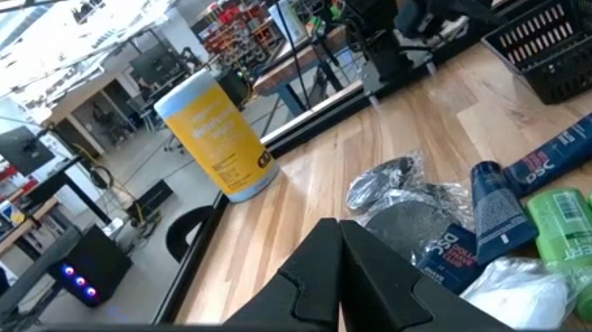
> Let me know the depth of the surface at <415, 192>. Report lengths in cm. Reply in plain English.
The surface at <415, 192> has a depth from the camera of 40.8 centimetres.
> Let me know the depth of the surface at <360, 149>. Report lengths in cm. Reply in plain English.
The surface at <360, 149> has a depth from the camera of 62.4 centimetres.
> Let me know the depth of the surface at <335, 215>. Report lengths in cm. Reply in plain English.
The surface at <335, 215> has a depth from the camera of 50.6 centimetres.
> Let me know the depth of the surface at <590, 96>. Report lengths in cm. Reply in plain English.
The surface at <590, 96> has a depth from the camera of 39.5 centimetres.
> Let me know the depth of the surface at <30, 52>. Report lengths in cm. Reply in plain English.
The surface at <30, 52> has a depth from the camera of 485.1 centimetres.
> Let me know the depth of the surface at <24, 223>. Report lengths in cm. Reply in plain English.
The surface at <24, 223> has a depth from the camera of 348.0 centimetres.
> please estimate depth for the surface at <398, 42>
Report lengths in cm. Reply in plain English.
The surface at <398, 42> lies at roughly 71.1 centimetres from the camera.
